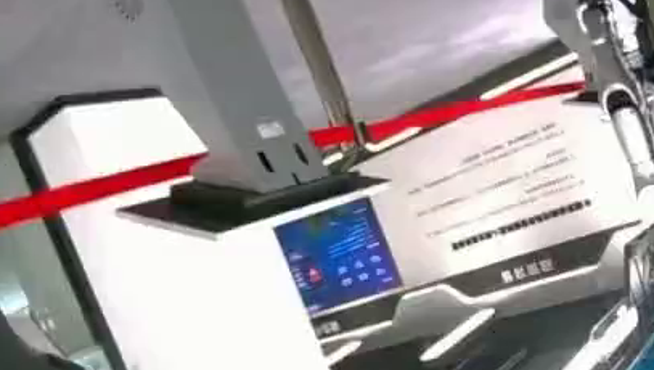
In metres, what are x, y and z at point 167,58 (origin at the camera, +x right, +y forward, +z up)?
(-0.306, 1.454, 0.243)

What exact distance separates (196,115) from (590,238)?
6220 millimetres

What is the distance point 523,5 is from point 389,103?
2.02 m

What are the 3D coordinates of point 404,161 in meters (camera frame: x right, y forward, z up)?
(0.915, 8.096, 0.259)

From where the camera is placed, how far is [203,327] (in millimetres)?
3649

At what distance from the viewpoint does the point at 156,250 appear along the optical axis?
11.932ft

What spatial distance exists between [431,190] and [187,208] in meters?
6.75

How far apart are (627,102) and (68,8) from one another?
2002 millimetres

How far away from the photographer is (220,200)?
1385mm

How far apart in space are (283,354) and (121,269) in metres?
1.00

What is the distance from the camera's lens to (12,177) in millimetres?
3963

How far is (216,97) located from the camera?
1.40 metres

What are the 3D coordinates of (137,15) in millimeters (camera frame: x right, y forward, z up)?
(-371, 1491, 333)

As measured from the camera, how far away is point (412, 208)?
8161 mm

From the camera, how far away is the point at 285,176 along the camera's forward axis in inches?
55.42

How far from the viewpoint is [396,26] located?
4481 millimetres

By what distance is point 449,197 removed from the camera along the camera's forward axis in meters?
7.85

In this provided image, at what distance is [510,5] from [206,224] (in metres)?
4.29
